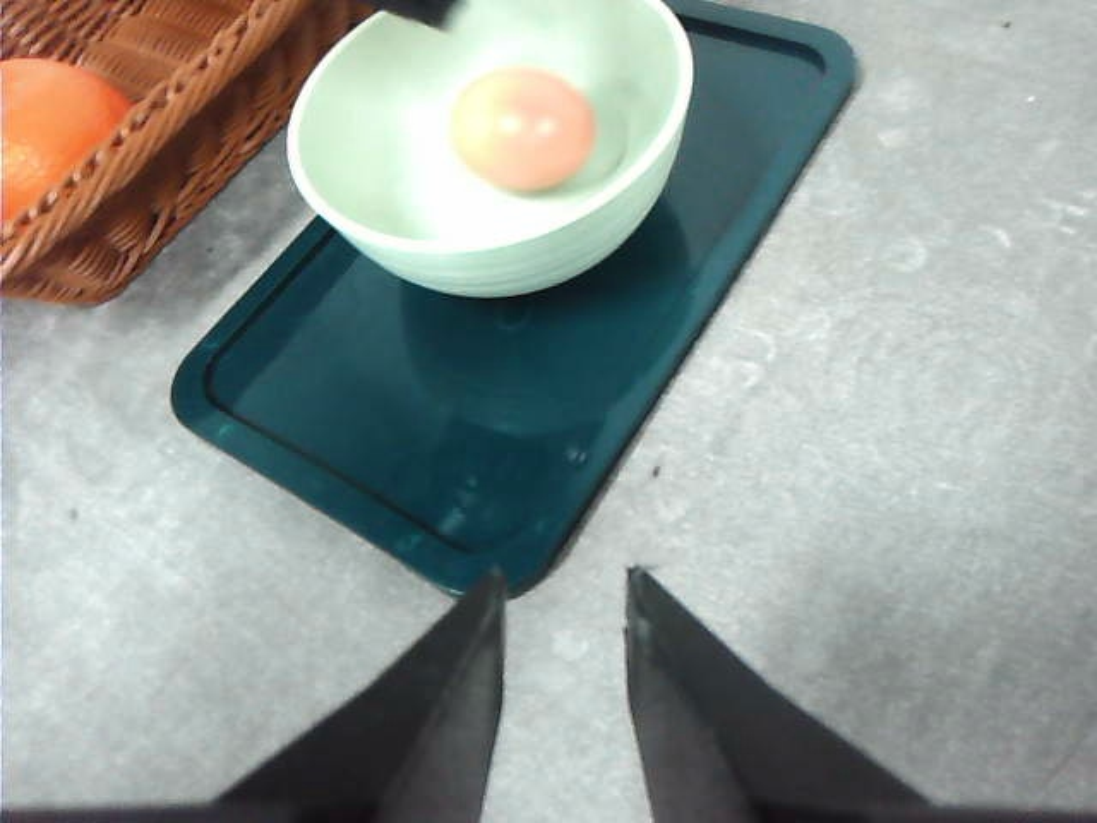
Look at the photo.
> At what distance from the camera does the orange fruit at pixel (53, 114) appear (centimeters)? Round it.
Somewhere near 29 centimetres.
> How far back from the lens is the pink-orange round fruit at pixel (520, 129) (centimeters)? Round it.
Its depth is about 27 centimetres.
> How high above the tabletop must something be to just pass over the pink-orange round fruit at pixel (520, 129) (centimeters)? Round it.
Its top is 5 centimetres up.
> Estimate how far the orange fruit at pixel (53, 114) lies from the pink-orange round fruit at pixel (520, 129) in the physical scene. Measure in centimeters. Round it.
Roughly 17 centimetres in a straight line.
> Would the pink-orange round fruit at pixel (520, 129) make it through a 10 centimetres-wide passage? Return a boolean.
True
